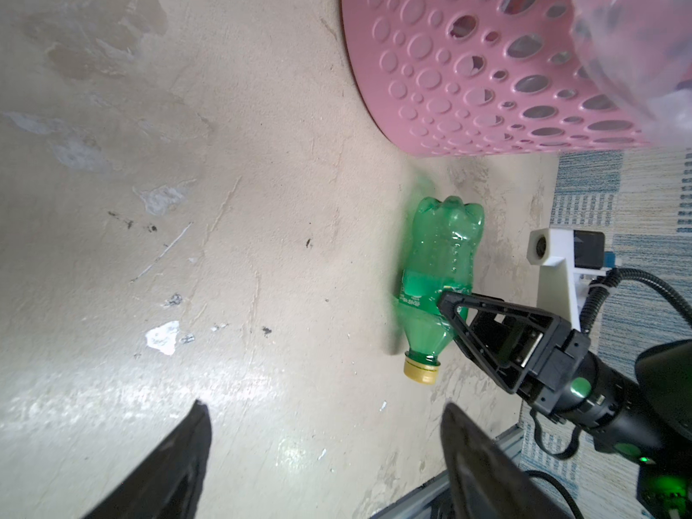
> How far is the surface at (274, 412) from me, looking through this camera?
21.2 centimeters
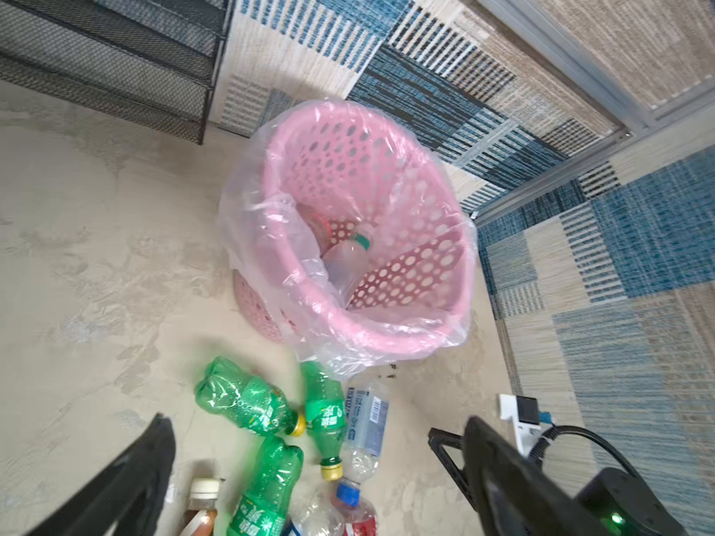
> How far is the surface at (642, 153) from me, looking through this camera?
67.0 centimeters
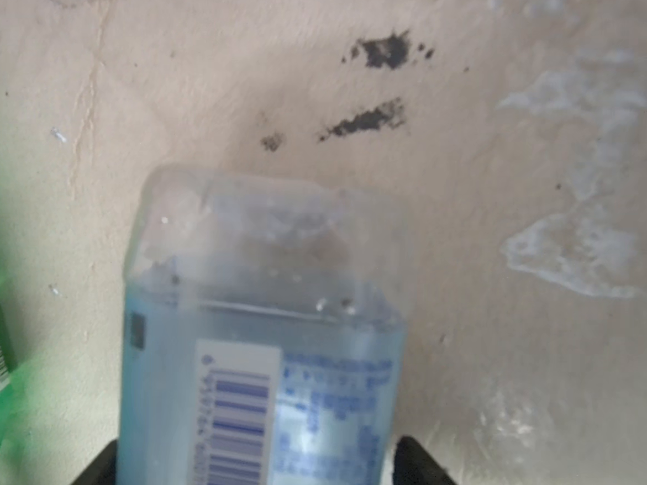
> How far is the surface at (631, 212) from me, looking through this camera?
11.1 centimeters
